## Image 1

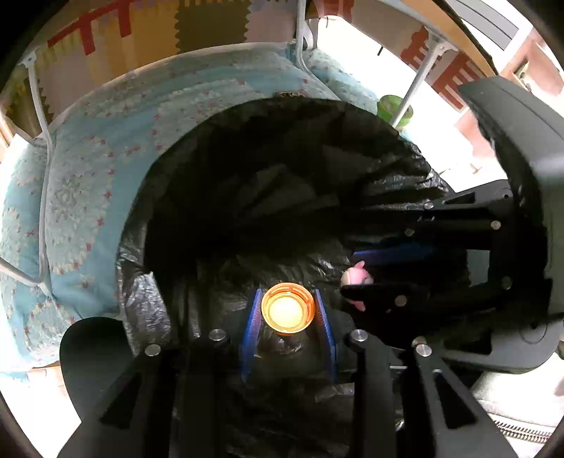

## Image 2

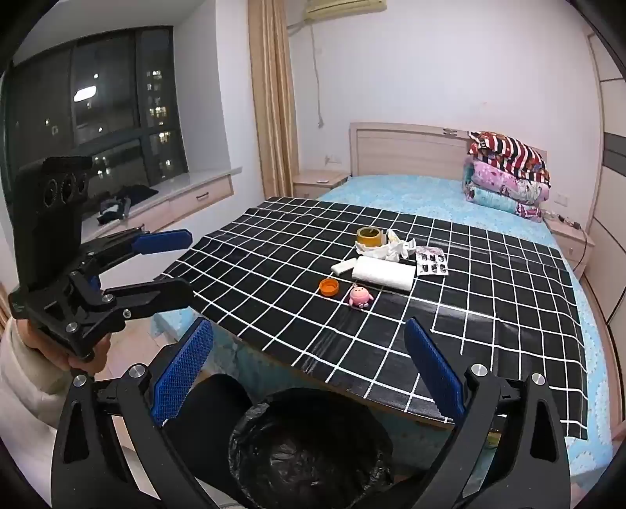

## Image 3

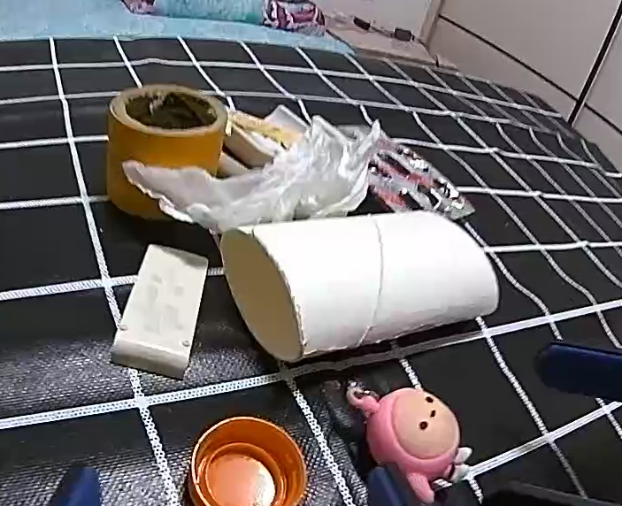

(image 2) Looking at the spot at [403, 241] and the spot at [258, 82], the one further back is the spot at [258, 82].
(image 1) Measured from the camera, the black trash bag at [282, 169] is 16.1 centimetres away.
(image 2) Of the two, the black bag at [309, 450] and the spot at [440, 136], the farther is the spot at [440, 136].
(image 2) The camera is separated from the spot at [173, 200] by 140.0 centimetres.
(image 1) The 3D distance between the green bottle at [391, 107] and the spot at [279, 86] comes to 22.3 centimetres.
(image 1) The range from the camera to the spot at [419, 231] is 12.6 centimetres.
